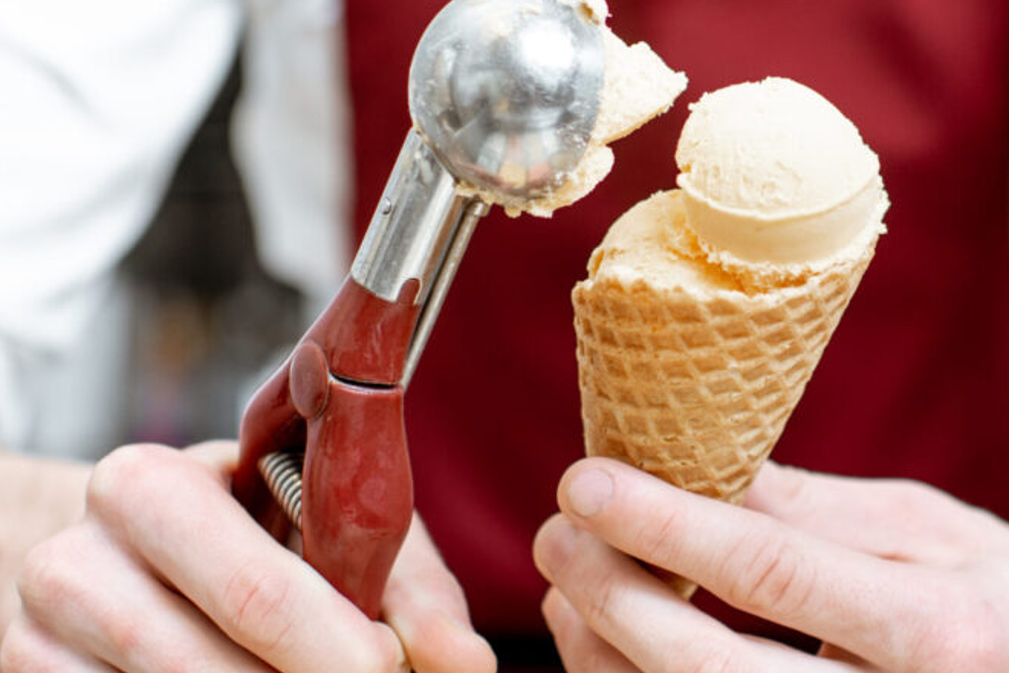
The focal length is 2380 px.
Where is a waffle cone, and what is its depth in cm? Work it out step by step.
Pixel: (699, 354)
Edges: (586, 432), (873, 234)
Apparent size = sqrt((873 - 586)^2 + (432 - 234)^2) = 349 px
Actual size: about 8.8 cm
Distance = focal length * actual size / apparent size = 2380 * 8.8 / 349 = 60.0 cm
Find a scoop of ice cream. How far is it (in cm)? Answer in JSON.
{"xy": [616, 103], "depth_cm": 54.5}
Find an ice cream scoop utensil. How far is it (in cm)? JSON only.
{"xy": [408, 262], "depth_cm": 54.4}
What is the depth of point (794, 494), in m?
0.67
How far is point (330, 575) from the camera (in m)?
0.59
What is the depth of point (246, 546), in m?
0.60
